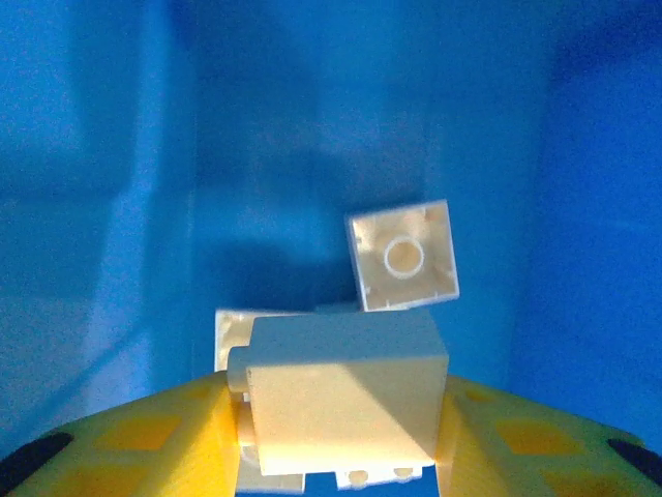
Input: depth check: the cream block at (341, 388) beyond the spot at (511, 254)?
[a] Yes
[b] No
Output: b
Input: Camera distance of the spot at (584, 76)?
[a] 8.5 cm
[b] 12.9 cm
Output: b
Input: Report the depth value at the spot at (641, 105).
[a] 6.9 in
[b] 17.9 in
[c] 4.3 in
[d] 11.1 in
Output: c
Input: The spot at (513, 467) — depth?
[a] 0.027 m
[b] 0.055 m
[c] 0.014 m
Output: b
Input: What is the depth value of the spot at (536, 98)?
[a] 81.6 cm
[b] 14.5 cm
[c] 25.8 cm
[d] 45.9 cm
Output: b
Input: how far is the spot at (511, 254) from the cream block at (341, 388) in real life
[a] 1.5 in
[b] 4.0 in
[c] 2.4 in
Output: b
